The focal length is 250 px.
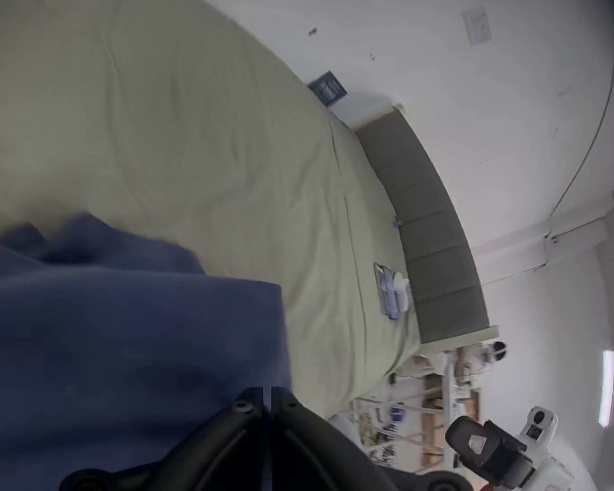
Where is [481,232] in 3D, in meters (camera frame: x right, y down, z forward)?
(1.158, -0.127, 1.410)

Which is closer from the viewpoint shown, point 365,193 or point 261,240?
point 261,240

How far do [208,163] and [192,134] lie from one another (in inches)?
1.21

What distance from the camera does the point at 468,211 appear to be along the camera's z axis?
1.432 m

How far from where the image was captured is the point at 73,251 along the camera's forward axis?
3.40 inches

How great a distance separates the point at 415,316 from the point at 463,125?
1.343 metres

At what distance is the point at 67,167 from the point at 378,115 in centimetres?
140.0

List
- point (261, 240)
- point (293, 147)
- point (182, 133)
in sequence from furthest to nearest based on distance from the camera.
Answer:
point (293, 147), point (261, 240), point (182, 133)

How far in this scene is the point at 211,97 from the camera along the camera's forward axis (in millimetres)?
233

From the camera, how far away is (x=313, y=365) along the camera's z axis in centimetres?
27.2

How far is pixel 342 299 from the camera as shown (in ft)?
1.327

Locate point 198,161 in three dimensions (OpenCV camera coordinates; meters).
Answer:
(-0.088, -0.073, 0.190)

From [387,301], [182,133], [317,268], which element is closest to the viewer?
[182,133]

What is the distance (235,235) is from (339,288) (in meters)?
0.241

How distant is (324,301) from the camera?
1.103ft

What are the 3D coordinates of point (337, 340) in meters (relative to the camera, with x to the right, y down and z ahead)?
(0.047, 0.138, 0.345)

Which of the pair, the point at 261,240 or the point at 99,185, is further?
the point at 261,240

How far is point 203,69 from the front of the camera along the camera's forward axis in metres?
0.234

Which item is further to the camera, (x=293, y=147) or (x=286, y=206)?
(x=293, y=147)

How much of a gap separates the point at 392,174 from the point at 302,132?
746mm

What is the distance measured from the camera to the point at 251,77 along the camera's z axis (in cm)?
33.9

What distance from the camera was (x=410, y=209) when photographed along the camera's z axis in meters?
1.003

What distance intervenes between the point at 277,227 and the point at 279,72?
428mm
